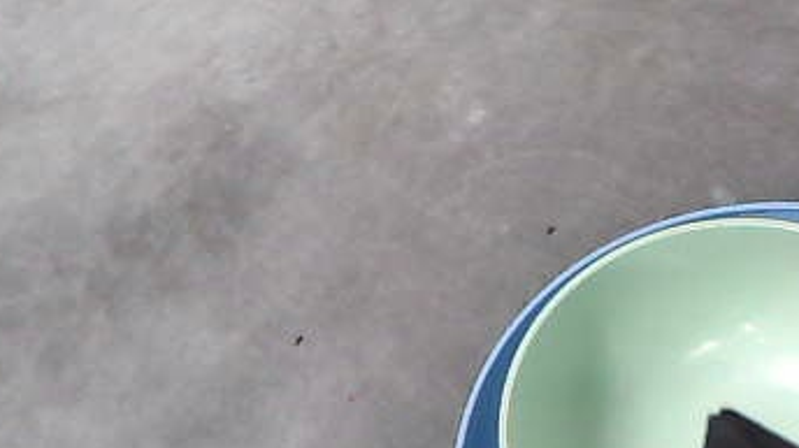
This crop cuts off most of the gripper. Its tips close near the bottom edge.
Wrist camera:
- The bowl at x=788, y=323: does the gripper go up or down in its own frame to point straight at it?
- Down
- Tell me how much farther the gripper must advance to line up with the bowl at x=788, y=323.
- About 0.211 meters
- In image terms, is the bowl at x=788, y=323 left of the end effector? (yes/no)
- No
